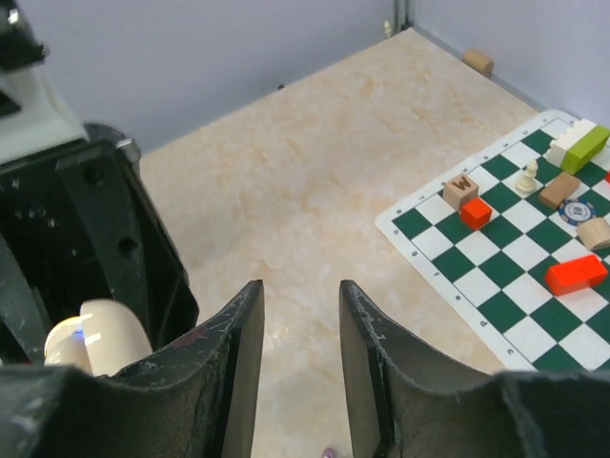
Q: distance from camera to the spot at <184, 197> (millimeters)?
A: 622 mm
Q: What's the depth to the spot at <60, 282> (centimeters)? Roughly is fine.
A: 19 cm
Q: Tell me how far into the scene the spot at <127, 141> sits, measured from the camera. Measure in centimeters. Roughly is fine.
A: 19 cm
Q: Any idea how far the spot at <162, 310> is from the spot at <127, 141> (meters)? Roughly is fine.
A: 0.08 m
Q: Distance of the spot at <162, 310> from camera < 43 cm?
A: yes
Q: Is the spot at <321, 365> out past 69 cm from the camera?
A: no
